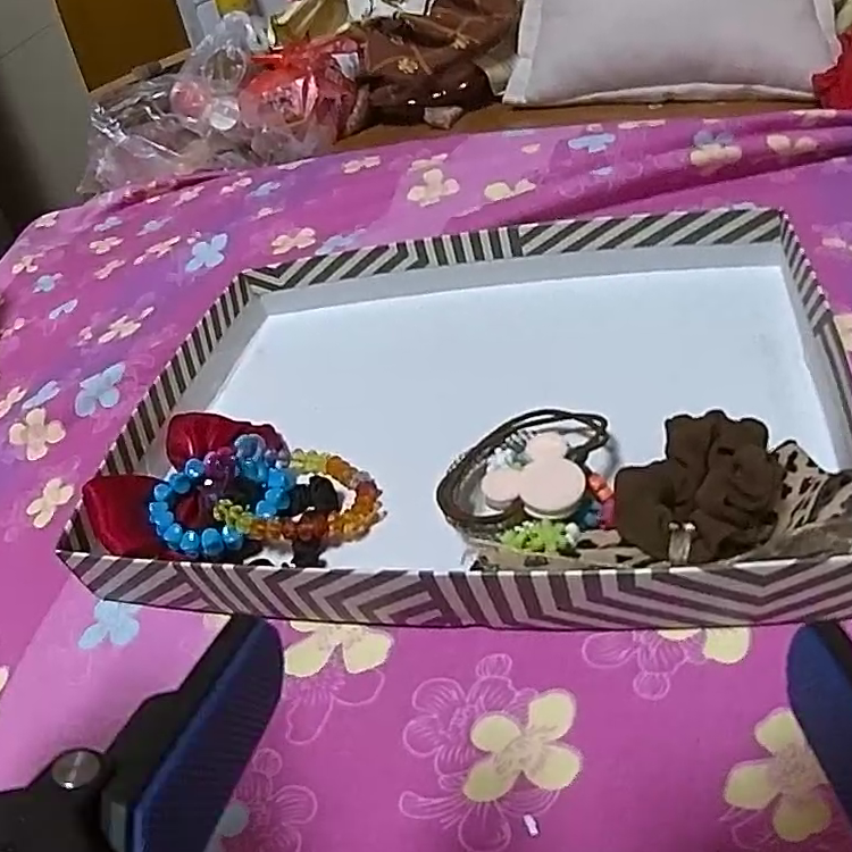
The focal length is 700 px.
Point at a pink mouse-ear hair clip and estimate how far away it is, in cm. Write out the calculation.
Position in the image: (518, 474)
Opposite edges: (437, 494), (597, 452)
Size in the image = √((597 − 437)² + (494 − 452)²) = 165 px
Real size ≈ 6.3 cm
Distance = focal length × real size / size in the image = 700 × 6.3 / 165 = 26.7 cm
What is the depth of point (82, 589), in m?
0.283
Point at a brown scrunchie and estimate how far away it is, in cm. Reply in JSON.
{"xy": [708, 495], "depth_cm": 21.1}
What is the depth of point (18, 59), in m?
1.157
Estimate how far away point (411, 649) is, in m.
0.234
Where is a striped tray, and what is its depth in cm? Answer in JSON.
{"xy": [834, 587], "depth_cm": 19.4}
